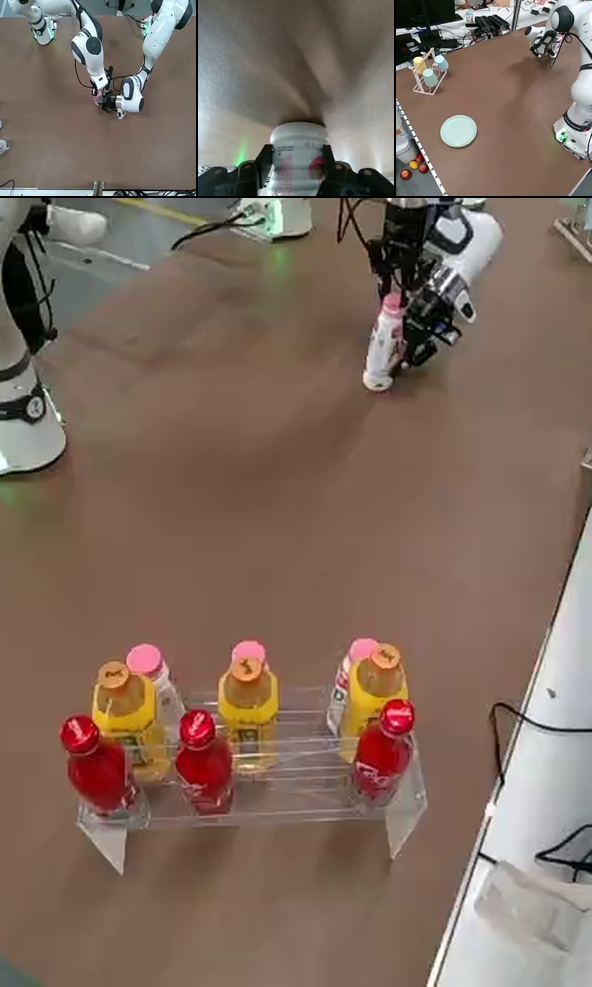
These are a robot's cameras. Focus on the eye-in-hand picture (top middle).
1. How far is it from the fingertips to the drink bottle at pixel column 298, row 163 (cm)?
About 2.9 centimeters.
